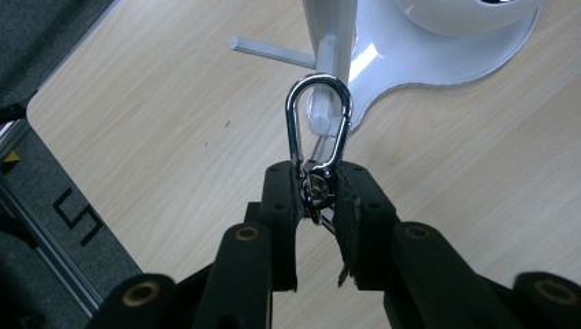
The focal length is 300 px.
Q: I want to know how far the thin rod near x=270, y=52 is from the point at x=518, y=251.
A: Roughly 29.5 cm in a straight line.
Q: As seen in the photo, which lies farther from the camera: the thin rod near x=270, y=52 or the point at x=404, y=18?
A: That's the point at x=404, y=18.
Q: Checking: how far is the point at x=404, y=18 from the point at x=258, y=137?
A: Looks like 19.1 cm.
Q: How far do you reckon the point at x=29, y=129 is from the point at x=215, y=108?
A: It comes to 119.0 cm.
